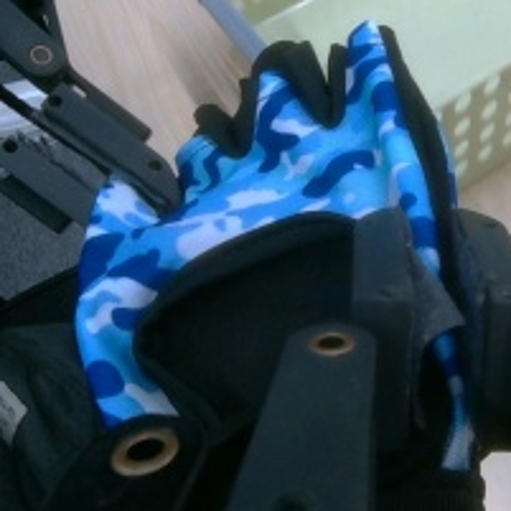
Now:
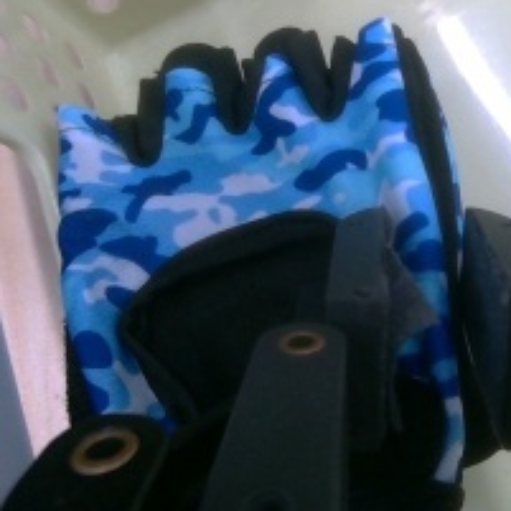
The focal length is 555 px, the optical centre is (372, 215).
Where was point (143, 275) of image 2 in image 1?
moved
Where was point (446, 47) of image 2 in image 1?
[404, 6]
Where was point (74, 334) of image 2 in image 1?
on the gripper
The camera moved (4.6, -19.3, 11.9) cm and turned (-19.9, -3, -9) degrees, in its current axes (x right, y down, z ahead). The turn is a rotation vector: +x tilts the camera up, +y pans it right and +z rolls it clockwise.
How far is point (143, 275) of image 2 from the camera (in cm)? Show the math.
Same point in image 1: it moved, so can't triangulate
Estimated depth: about 9.6 cm
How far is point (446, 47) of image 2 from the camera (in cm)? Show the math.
Same point in image 1: (404, 6)
Lens distortion: small
Without the rotation = (404, 6) rotated by (19.9, 3, 9) degrees = (502, -248)
Parallax in y = -248 - 47 = -295 px
Pixels from centre = -248 - 215 = -463 px
Depth = (focal length * move down - pixels from centre * move ahead) / parallax = (555 * (-19.3) - (-463) * 11.9) / (-295) = (-10711.5 - (-5509.7)) / (-295) = -5201.8 / (-295) = 17.6 cm
